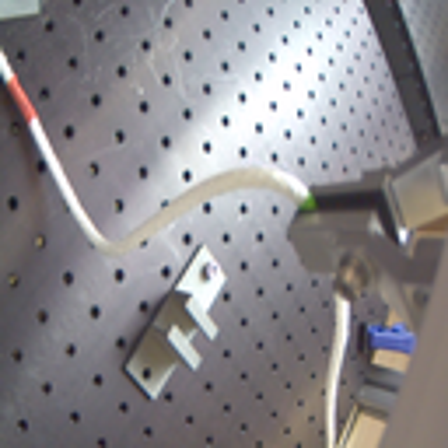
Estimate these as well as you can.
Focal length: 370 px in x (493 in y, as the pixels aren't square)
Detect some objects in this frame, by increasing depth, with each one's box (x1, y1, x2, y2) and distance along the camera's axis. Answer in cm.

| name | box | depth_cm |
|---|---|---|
| silver metal bracket | [126, 245, 228, 399] | 24.2 |
| blue plastic clip | [368, 322, 416, 354] | 39.2 |

